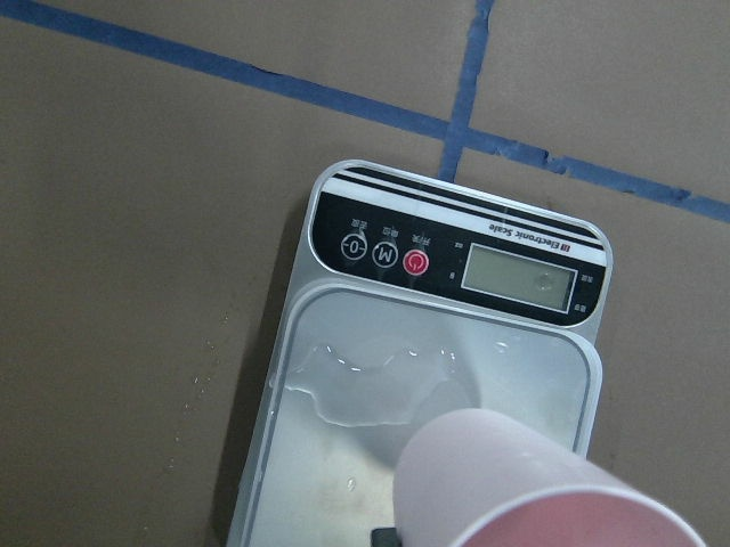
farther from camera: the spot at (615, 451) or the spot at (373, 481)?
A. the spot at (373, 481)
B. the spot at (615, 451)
B.
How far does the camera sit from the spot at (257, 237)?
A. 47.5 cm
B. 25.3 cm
B.
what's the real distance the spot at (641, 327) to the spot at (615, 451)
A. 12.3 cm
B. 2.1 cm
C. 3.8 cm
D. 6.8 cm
D.
